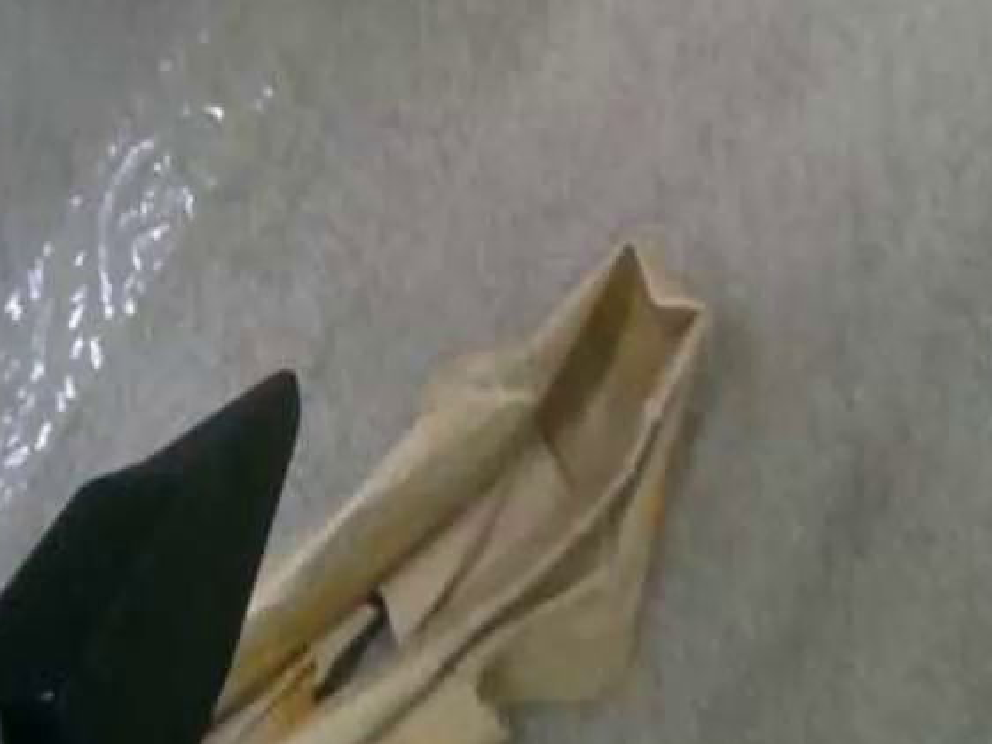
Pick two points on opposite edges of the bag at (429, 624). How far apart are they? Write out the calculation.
True size ~ 6.3 cm
Edge pixels: (324, 528), (520, 708)
Size in pixels = sqrt((520 - 324)**2 + (708 - 528)**2) = 266 px
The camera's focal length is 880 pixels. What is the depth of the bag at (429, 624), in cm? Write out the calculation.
Depth = focal length * true size / size in pixels = 880 * 6.3 / 266 = 20.8 cm
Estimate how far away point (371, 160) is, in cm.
28.1
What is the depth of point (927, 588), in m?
0.228
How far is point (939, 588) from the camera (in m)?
0.228
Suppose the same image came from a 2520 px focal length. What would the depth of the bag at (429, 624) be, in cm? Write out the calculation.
Depth = focal length * true size / size in pixels = 2520 * 6.3 / 266 = 59.7 cm
